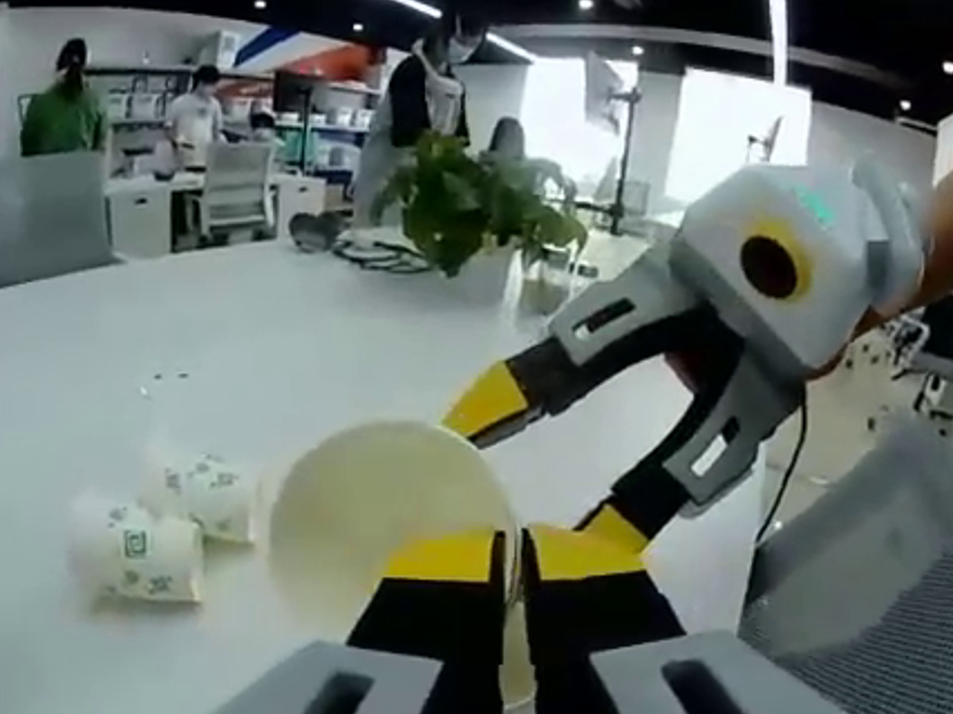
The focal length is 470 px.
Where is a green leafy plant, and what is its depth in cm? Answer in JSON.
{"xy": [464, 204], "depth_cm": 77.1}
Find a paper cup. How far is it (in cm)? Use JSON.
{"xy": [379, 486], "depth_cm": 11.6}
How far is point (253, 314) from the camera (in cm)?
67.2
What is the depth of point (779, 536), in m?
0.324
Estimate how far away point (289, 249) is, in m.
1.080
